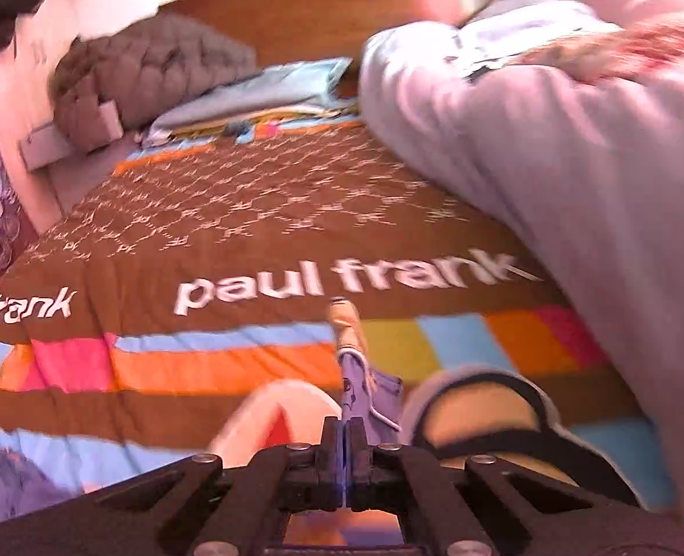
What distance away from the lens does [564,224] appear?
1.065 ft

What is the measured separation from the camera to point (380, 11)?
4.881 feet

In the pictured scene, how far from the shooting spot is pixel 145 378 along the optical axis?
0.399 metres

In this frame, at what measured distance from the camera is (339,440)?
0.366 ft

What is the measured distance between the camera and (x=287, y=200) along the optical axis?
733mm

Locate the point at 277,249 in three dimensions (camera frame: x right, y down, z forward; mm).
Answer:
(-88, -40, 588)

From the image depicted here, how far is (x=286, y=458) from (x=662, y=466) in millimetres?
315

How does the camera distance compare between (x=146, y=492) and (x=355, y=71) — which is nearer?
(x=146, y=492)

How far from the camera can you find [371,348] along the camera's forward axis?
403 mm

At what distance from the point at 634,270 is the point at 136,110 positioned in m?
1.436

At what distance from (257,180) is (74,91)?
3.019ft

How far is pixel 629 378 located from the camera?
28.1cm

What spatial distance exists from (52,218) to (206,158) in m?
0.818

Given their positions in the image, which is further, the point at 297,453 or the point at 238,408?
the point at 238,408

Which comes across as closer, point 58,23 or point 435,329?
point 435,329

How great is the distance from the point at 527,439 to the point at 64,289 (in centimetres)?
64.8

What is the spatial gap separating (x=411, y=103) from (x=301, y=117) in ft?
1.944

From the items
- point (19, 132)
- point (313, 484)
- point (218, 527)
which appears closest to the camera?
point (218, 527)

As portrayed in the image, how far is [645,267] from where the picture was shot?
0.707 ft

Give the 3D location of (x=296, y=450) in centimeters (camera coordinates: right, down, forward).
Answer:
(-1.1, 4.1, 9.8)

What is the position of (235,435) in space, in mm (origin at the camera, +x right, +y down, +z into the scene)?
(-88, 128, 332)

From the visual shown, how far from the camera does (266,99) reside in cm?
133.8

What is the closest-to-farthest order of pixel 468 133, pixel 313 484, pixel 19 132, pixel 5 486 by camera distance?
pixel 313 484, pixel 5 486, pixel 468 133, pixel 19 132
